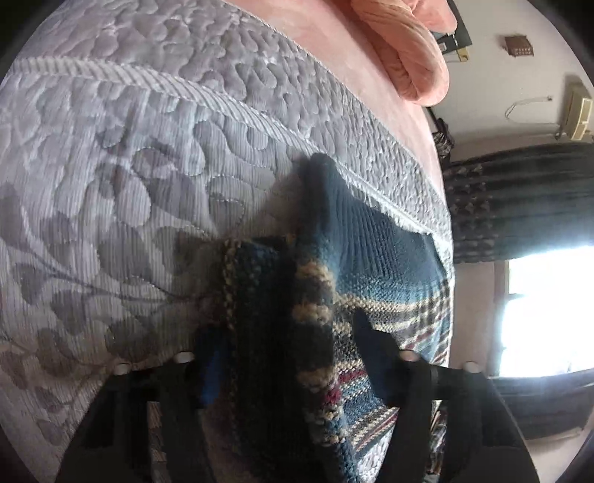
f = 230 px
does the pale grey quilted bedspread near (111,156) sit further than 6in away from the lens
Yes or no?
no
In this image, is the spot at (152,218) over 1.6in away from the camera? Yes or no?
yes
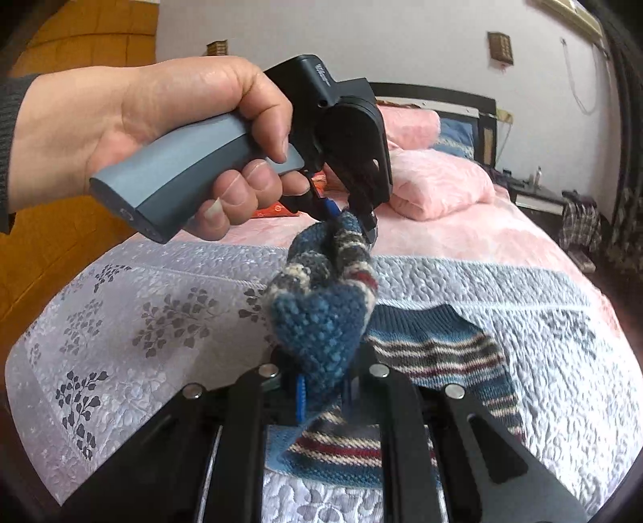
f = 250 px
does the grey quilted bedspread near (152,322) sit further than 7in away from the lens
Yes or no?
yes
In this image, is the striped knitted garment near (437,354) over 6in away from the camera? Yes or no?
yes
